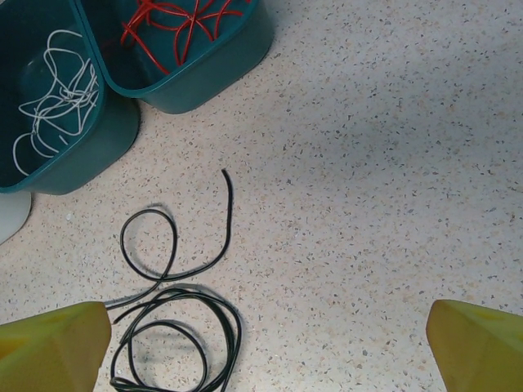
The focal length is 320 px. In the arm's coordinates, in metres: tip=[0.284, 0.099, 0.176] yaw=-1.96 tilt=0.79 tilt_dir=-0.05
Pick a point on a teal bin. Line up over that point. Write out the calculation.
Teal bin: pixel (216, 63)
Spot straight below the gripper: (336, 299)
Offset right in the image ≈ -0.082 m
Offset up in the image ≈ 0.194 m
Image right, in the arm's axes = (cos(yaw), sin(yaw)) = (cos(-1.96), sin(-1.96)) = (-0.379, -0.925)
Image up, in the arm's axes = (-sin(yaw), cos(yaw)) = (0.925, -0.379)
Move = offset right × image right + offset up × image up = -0.082 × (-0.379, -0.925) + 0.194 × (0.925, -0.379) = (0.211, 0.002) m
Target = tip + move = (0.284, 0.099) + (0.211, 0.002) = (0.495, 0.101) m
Length of the move = √(0.211² + 0.002²) = 0.211 m
Lined up before the move (within 0.02 m)? 0.211 ≥ 0.02, so no
